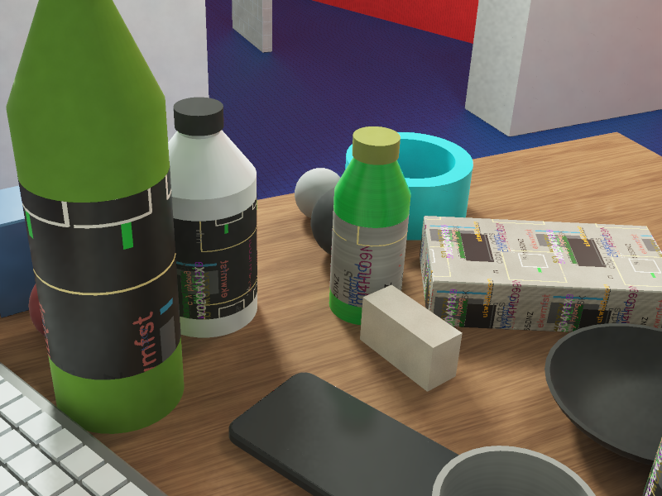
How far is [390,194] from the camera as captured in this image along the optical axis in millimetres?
536

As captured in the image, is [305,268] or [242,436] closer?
[242,436]

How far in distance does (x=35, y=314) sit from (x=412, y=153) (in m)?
0.35

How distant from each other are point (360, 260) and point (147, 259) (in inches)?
6.44

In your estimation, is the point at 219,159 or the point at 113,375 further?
the point at 219,159

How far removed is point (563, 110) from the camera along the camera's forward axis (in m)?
2.41

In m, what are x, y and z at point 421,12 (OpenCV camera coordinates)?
(0.338, -0.878, 3.167)

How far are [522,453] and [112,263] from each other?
0.713 feet

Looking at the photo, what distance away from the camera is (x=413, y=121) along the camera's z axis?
2.44 metres

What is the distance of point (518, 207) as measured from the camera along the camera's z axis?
736 millimetres

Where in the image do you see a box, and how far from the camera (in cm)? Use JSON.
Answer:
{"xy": [539, 274], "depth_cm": 57.7}

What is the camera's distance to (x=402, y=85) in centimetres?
268.4

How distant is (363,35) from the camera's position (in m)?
3.11

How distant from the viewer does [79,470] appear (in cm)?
43.7

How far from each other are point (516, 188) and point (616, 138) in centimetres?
17.4

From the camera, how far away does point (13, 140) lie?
0.41 m

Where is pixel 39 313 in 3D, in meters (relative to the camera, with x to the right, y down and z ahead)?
(-0.180, 0.041, 0.524)

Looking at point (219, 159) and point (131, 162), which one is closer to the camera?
point (131, 162)
